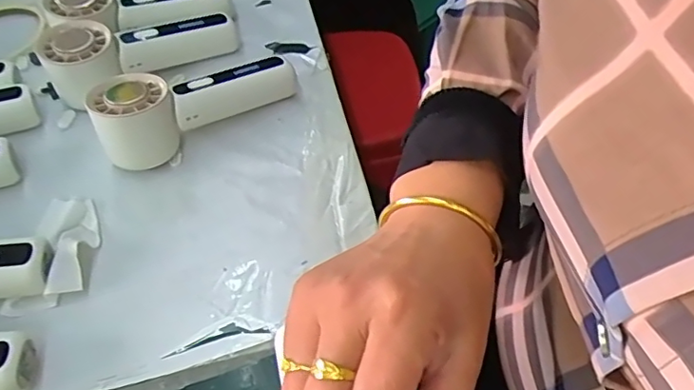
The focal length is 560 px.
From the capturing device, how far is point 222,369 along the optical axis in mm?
337

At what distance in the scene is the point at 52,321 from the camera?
36.4cm

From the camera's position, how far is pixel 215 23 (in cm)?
50.4

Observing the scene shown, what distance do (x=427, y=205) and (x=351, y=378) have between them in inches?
3.91

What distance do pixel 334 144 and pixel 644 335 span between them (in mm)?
307

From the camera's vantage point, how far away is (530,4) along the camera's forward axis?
336 millimetres

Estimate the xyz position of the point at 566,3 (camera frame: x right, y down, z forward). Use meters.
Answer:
(0.076, -0.067, 0.196)

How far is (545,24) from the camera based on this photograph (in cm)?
20.7

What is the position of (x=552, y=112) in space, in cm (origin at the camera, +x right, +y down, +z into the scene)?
(7.0, -2.8, 19.3)

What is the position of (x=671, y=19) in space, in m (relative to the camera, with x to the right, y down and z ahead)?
(0.092, -0.050, 0.160)

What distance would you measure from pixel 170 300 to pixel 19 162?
0.173m

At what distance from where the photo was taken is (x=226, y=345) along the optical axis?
346 millimetres

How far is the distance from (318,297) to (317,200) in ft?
0.571

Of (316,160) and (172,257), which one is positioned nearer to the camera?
(172,257)

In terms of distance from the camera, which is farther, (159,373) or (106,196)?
(106,196)

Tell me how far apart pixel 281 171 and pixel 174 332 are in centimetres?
14.0

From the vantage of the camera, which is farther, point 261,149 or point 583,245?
point 261,149

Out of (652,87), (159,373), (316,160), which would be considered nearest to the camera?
(652,87)

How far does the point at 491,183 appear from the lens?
288 millimetres

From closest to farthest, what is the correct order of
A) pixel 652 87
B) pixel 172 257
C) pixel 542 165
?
1. pixel 652 87
2. pixel 542 165
3. pixel 172 257

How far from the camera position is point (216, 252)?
0.386 metres

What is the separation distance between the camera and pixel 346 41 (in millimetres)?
962
